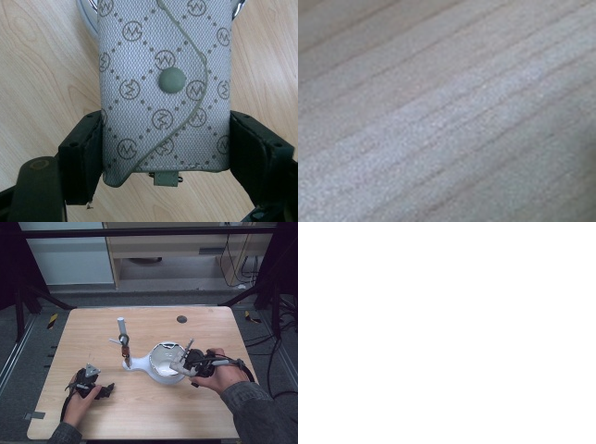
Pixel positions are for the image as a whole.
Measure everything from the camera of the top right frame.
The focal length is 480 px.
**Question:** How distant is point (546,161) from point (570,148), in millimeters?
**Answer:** Just about 6 mm.

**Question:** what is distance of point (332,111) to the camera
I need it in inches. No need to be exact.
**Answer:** Approximately 4 in.

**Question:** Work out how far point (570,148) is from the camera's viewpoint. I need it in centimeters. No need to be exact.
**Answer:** 11 cm.

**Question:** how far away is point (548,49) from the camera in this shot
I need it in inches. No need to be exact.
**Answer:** Its depth is about 4 in.

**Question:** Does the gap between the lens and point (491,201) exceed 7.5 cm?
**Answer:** yes

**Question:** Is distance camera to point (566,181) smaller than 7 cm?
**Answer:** no

